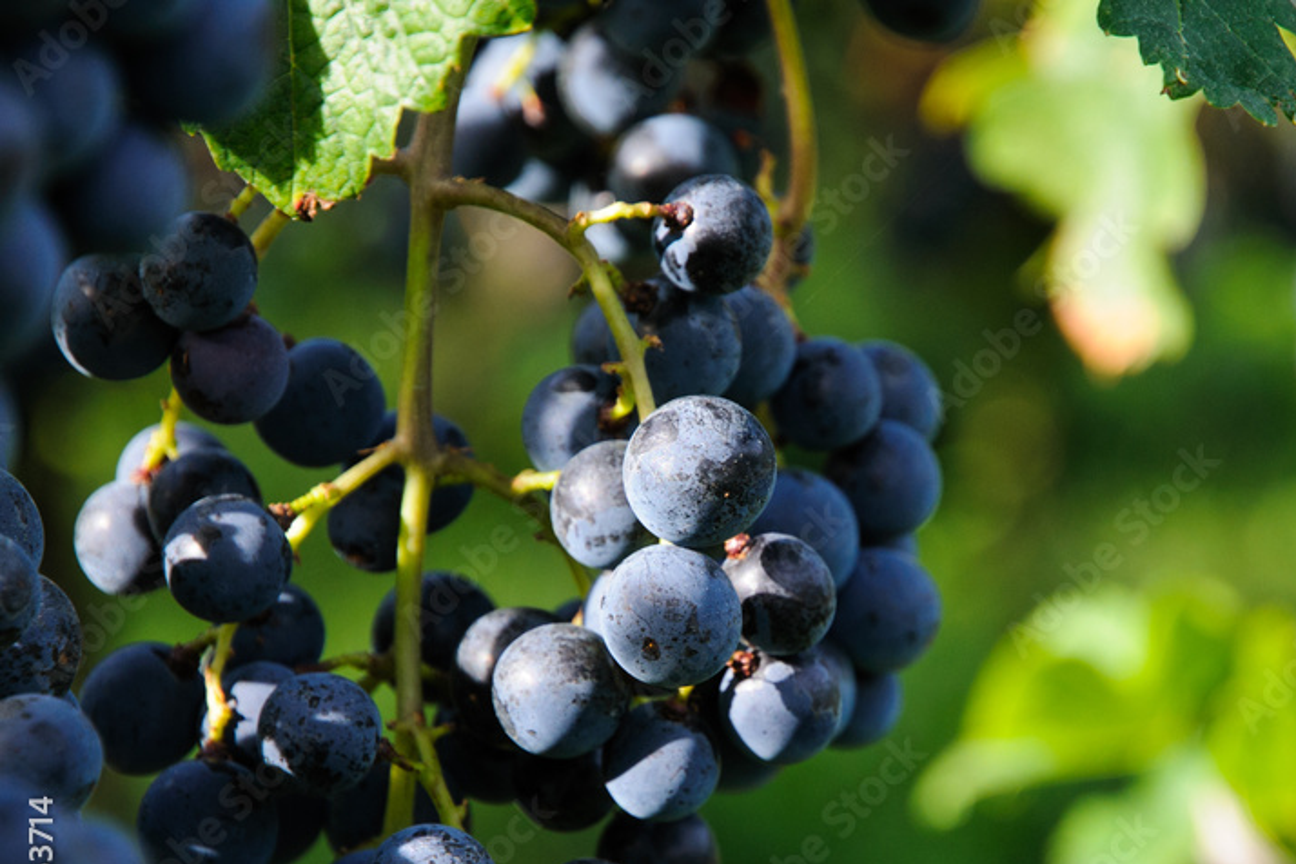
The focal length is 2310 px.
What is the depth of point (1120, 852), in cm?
45.0
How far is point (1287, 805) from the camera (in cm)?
42.6
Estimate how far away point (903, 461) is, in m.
0.26
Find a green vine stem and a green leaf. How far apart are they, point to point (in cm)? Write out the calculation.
Green vine stem: at (589, 269), depth ≈ 22.5 cm
Green leaf: at (1129, 846), depth ≈ 44.9 cm
Difference in the image plane ≈ 10.9 cm
Depth difference = 44.9 - 22.5 = 22.4 cm
Straight-line distance = √(difference in the image plane² + depth difference²) = √(10.9² + 22.4²) = 24.9 cm
